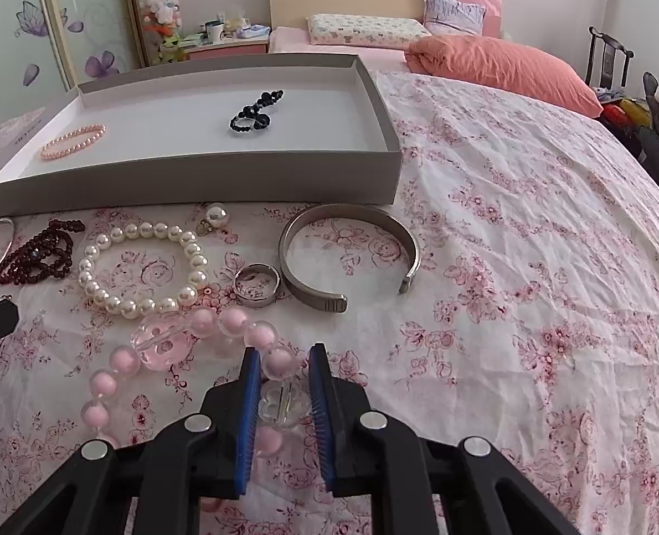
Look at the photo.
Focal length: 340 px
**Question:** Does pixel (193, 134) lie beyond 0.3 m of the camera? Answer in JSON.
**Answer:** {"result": false}

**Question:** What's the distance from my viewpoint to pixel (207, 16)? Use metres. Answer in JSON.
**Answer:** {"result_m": 1.601}

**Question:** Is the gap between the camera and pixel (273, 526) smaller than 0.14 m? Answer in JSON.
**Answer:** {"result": true}

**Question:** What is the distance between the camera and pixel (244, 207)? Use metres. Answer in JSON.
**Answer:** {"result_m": 0.186}

